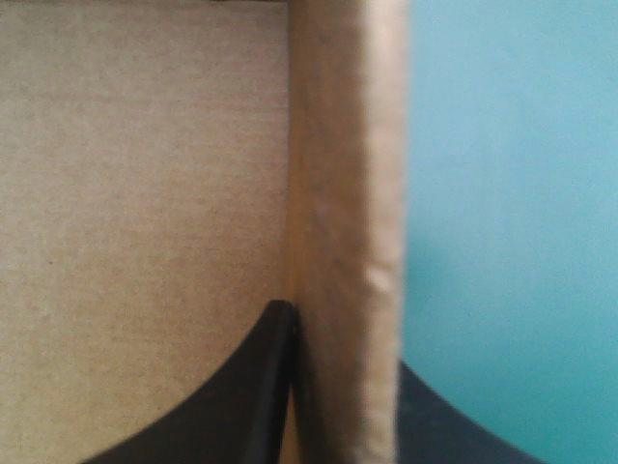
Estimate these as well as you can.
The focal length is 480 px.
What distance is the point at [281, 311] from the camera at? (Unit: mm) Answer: 110 mm
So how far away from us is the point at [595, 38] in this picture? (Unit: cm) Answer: 15.7 cm
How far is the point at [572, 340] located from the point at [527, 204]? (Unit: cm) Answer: 4.9 cm
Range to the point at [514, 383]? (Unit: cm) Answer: 16.5 cm
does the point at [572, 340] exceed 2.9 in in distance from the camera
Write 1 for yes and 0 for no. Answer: 1
